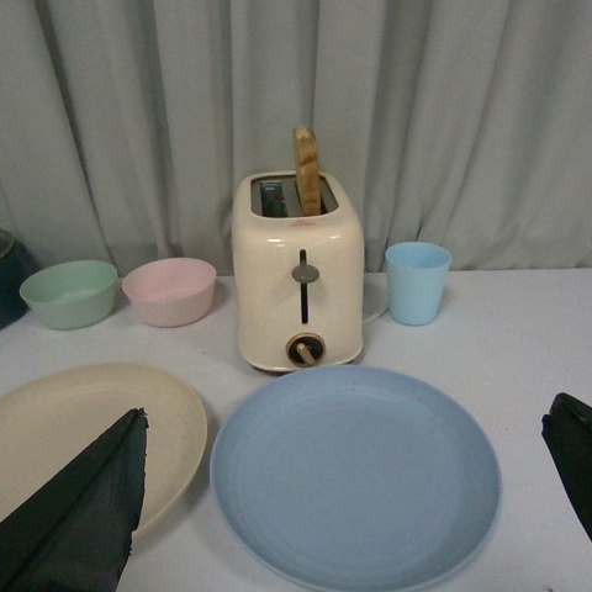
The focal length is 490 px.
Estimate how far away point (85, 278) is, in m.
0.68
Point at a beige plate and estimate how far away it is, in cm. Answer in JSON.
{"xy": [40, 450], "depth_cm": 43.4}
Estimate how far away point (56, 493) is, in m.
0.07
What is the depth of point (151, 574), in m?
0.34
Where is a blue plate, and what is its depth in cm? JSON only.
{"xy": [354, 472], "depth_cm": 40.6}
